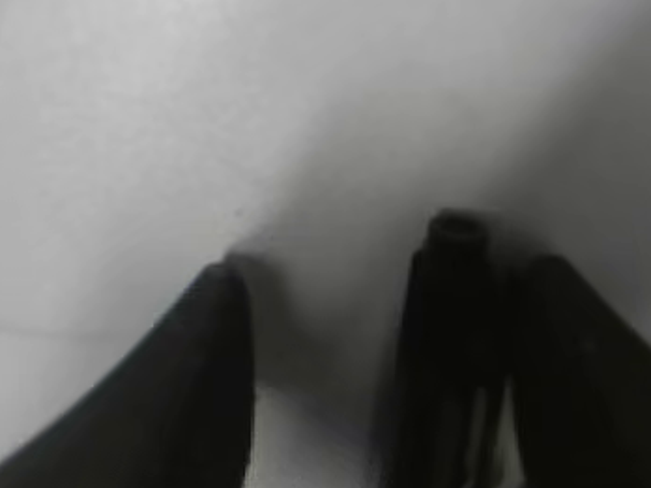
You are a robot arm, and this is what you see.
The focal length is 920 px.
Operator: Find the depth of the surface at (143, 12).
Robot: approximately 95mm
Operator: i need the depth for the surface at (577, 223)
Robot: approximately 100mm
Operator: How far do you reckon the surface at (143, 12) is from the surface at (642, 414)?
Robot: approximately 63mm
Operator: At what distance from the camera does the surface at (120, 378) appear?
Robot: approximately 92mm
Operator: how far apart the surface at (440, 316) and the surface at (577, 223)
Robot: approximately 19mm
